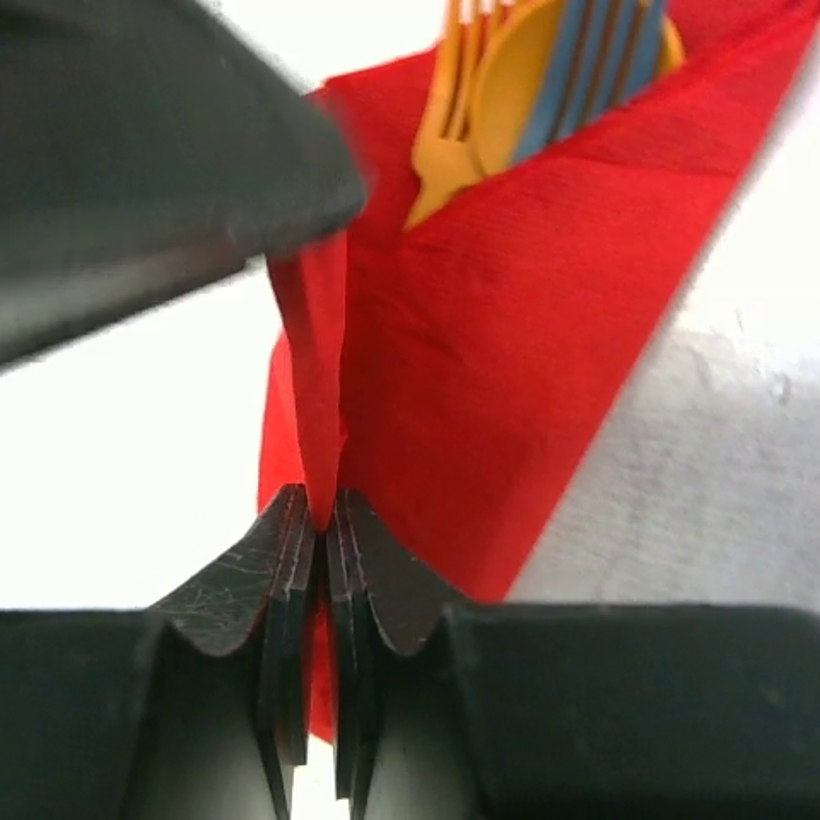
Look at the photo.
For alignment with the yellow fork, the direction of travel is right.
The approach-axis offset between the TCP and the yellow fork is 5.9 centimetres.
